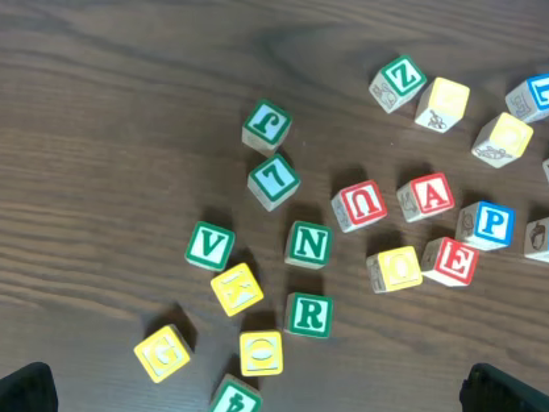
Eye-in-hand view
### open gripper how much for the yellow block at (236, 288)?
3.0 cm.

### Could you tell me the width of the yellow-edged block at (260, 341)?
2.9 cm.

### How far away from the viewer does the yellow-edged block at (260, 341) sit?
31.0 cm.

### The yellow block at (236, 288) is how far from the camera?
31.5 cm.

